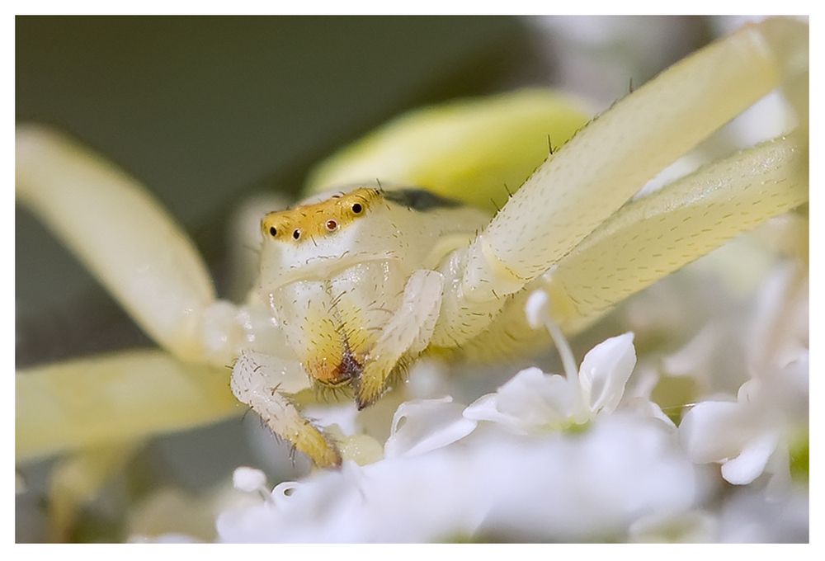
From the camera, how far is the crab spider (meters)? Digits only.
0.020
